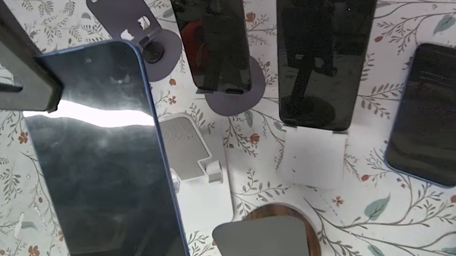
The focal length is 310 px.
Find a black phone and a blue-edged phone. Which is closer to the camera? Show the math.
Black phone: at (428, 145), depth ≈ 32.8 cm
Blue-edged phone: at (97, 139), depth ≈ 17.8 cm
Compare the depths: 17.8 < 32.8
Closer: blue-edged phone
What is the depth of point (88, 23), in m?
0.517
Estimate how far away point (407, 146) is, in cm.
33.2
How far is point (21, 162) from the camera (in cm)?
45.9
